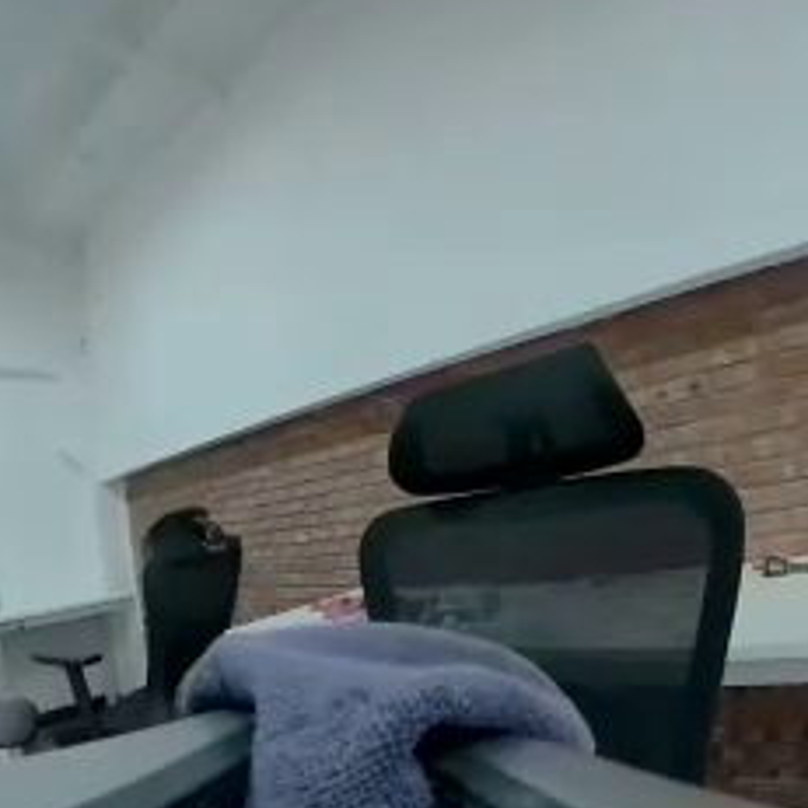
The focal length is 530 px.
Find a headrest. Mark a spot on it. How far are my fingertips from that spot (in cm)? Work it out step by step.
Where the fingertips would meet: at (310, 712), depth ≈ 10.7 cm
Headrest: at (536, 421), depth ≈ 62.9 cm
Forward = object depth − fingertip depth = 62.9 − 10.7 = 52.2 cm
Right of the fingertips ≈ 24.5 cm
Down from the fingertips ≈ -10.5 cm
Distance = √(forward² + right² + down²) = √(52.2² + 24.5² + (-10.5)²) = 58.6 cm
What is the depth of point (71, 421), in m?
3.00
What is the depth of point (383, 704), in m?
0.09
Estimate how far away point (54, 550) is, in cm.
282.3
